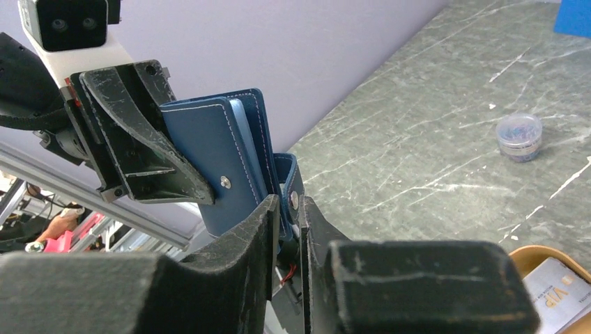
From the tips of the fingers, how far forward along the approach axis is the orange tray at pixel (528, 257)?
3.1in
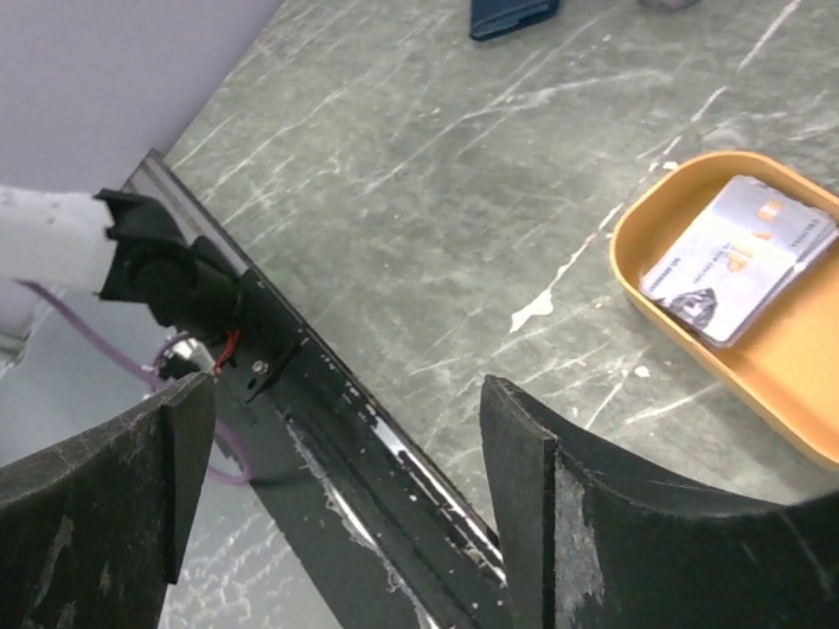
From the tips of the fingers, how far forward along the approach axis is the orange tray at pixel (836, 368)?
3.9in
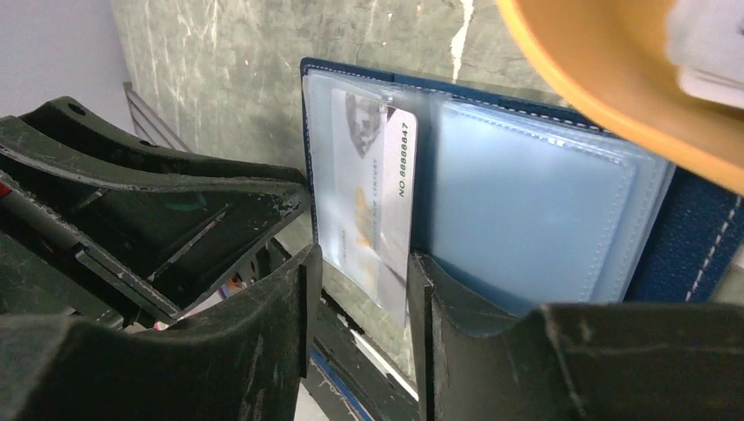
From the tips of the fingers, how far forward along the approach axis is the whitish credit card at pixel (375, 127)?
1.1in
